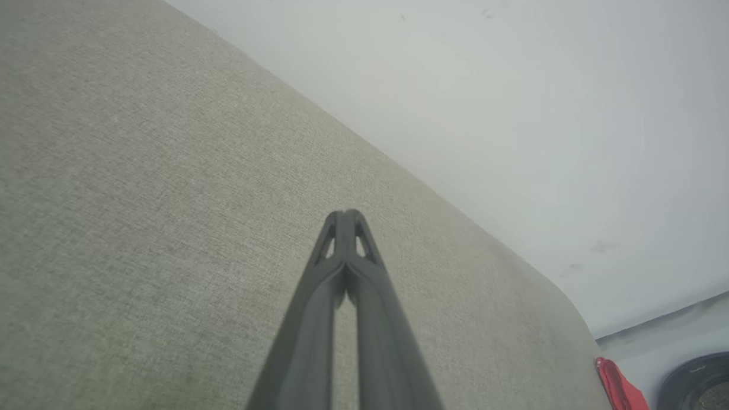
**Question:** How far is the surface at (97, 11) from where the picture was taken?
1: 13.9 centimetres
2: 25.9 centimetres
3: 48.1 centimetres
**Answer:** 2

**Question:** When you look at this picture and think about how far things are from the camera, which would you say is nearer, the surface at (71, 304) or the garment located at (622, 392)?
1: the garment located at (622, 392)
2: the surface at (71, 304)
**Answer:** 2

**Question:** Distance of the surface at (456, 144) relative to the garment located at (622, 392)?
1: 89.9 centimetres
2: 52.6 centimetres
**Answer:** 2

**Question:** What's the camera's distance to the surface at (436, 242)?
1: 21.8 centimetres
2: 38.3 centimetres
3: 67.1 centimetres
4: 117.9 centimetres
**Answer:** 2

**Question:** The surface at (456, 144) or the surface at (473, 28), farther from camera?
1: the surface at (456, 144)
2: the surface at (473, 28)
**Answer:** 1

